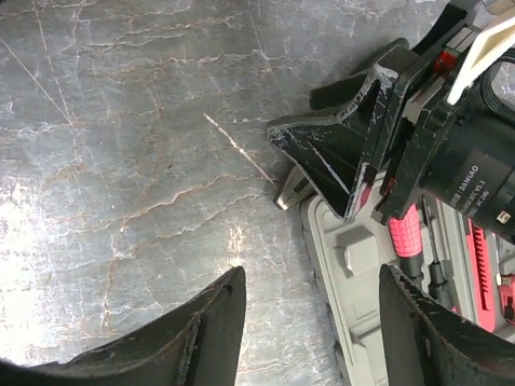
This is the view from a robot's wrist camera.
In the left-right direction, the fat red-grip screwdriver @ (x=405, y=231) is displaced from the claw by 3 in right.
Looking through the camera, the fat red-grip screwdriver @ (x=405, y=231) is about 13 in away.
